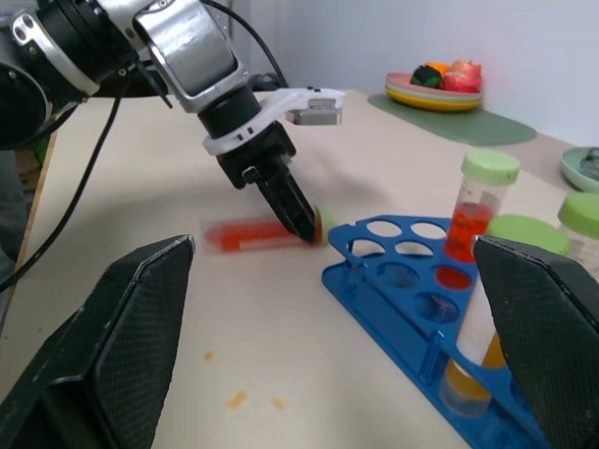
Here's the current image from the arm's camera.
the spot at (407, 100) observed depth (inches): 30.8
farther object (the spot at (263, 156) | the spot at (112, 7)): spot at (263, 156)
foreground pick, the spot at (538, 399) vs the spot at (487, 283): spot at (538, 399)
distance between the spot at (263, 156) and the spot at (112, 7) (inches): 5.6
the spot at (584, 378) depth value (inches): 2.5
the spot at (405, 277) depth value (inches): 11.1
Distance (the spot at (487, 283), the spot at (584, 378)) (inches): 1.3
